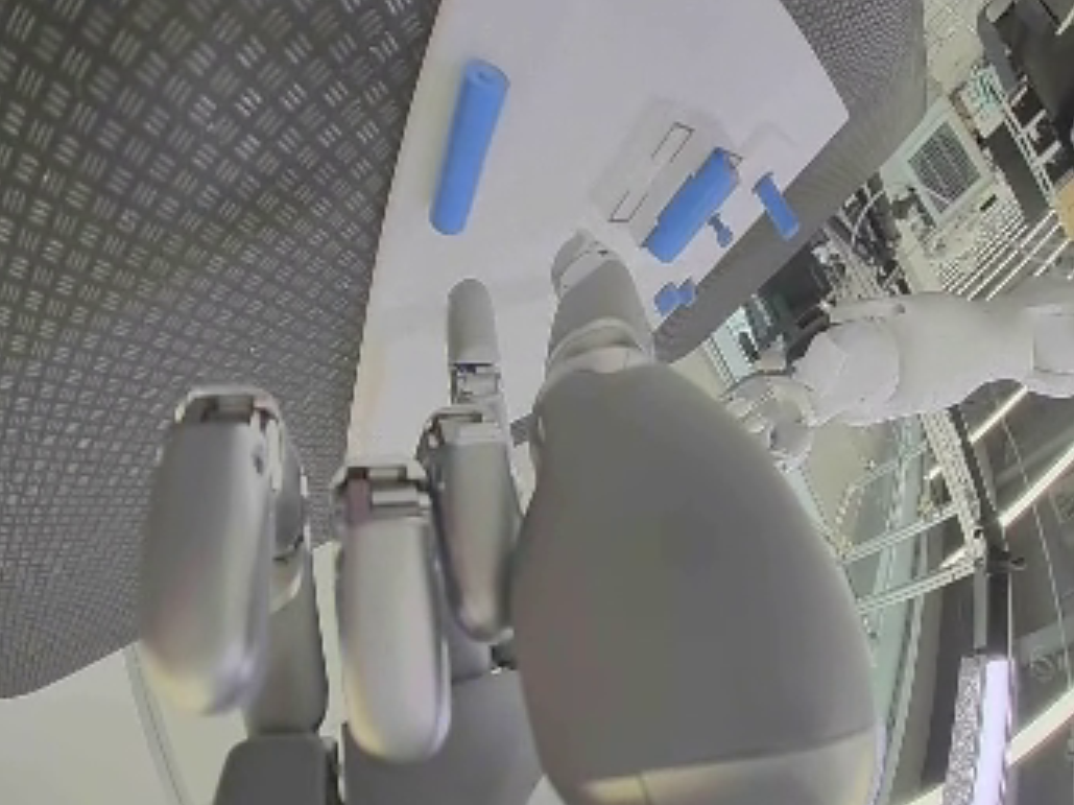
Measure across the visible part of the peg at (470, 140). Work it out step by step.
Actual span ≈ 5.0 cm
Opposite edges: (449, 232), (488, 64)
Span in pixels = √((488 − 449)² + (232 − 64)²) = 172 px
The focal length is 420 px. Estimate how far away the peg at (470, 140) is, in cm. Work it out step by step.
Distance from the camera = focal length × actual span / span in pixels = 420 × 5.0 / 172 = 12.2 cm
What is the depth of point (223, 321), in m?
0.13
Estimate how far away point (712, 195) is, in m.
0.21
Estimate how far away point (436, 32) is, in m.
0.10
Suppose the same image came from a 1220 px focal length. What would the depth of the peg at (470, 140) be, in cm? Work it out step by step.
Distance from the camera = focal length × actual span / span in pixels = 1220 × 5.0 / 172 = 35.5 cm
